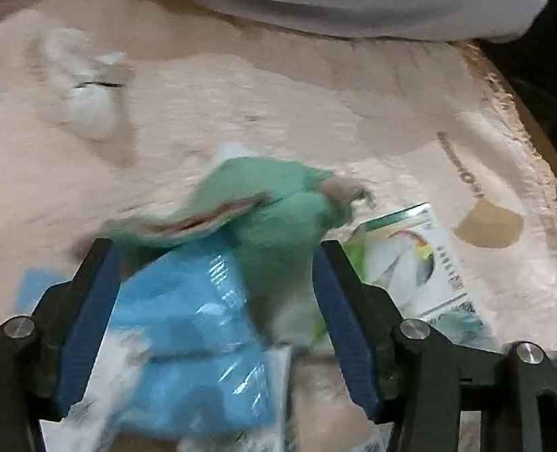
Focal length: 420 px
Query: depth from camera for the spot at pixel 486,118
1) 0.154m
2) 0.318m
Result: 2
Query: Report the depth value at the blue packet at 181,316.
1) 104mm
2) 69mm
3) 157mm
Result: 3
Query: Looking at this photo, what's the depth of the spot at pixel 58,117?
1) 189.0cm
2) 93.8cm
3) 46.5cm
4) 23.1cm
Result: 4
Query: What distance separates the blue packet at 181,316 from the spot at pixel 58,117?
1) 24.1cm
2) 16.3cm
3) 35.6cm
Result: 2
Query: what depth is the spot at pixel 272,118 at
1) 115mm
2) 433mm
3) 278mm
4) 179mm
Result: 3
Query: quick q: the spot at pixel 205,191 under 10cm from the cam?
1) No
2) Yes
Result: 1
